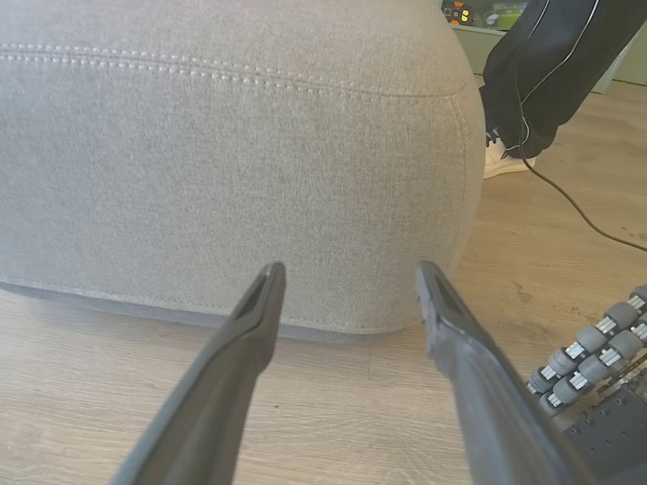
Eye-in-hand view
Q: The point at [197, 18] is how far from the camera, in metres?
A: Roughly 0.230 metres.
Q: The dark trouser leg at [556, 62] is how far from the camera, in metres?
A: Roughly 0.598 metres.
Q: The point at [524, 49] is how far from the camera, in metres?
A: Roughly 0.626 metres.
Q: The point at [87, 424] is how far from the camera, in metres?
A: Roughly 0.382 metres.
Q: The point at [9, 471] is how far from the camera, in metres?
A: Roughly 0.347 metres.
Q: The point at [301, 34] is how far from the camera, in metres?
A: Roughly 0.223 metres.
